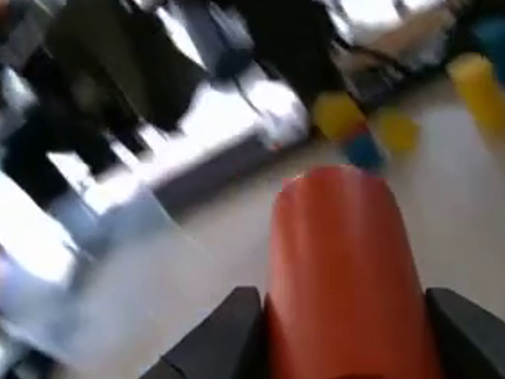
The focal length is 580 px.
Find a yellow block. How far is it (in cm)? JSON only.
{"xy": [469, 70], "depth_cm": 48.2}
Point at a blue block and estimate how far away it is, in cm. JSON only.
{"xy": [362, 149], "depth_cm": 55.6}
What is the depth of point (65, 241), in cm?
72.8
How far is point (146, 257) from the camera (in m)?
0.62
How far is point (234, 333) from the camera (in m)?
0.08
